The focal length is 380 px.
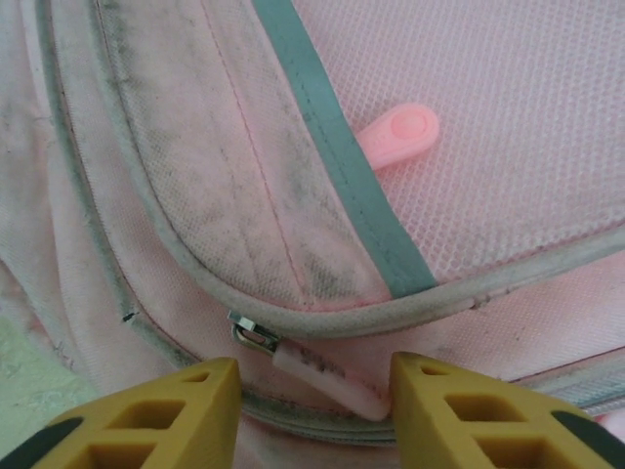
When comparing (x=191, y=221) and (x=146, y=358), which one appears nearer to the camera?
(x=191, y=221)

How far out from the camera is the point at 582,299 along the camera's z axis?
8.9 centimetres

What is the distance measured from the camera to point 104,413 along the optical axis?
0.067 m

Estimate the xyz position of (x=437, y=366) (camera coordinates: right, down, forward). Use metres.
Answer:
(0.028, 0.029, 0.081)

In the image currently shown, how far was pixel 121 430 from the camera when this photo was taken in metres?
0.061

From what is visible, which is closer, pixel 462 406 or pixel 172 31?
pixel 462 406

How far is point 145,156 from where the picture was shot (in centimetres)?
9.1

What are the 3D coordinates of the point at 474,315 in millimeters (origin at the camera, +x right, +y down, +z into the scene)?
(40, 20, 91)

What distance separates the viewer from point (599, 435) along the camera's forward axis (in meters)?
0.057

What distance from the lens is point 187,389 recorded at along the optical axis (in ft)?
0.244

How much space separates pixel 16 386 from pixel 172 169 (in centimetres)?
19.8

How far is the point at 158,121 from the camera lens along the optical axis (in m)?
0.094

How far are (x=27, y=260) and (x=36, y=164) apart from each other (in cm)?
3.5

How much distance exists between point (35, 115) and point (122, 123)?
3.02 inches

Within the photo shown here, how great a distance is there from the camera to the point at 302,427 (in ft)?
0.306

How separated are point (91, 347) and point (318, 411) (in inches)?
2.91
